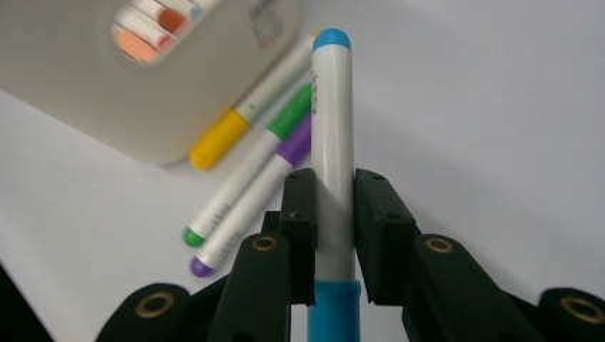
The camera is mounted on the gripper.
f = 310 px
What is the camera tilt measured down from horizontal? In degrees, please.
69
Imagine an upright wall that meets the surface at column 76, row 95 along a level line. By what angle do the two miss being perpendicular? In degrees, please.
86
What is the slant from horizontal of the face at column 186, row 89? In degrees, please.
88
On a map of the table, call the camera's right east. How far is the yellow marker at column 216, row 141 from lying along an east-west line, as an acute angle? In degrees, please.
50
